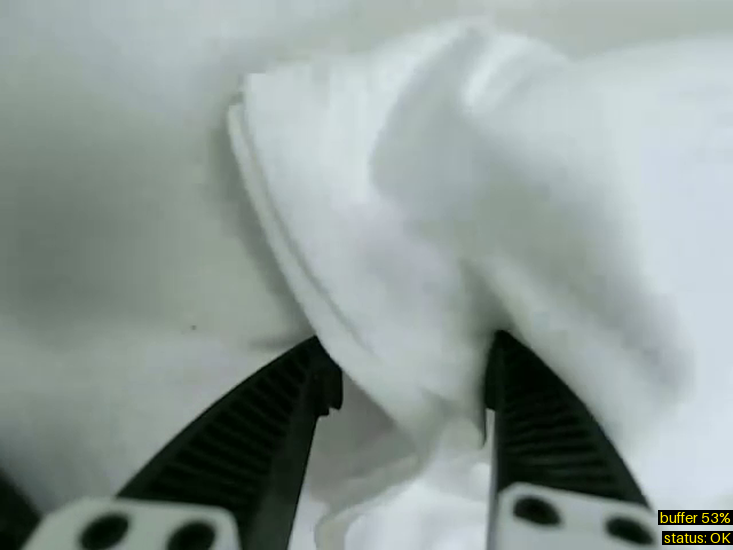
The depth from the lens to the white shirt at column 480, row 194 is 0.12 m.
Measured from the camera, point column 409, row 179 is 0.12 m away.
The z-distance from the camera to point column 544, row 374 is 0.11 m.
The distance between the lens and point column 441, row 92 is 0.12 m.
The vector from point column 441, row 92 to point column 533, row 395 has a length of 0.07 m.
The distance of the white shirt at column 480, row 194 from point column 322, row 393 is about 0.06 m.
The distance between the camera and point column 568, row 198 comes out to 0.12 m.
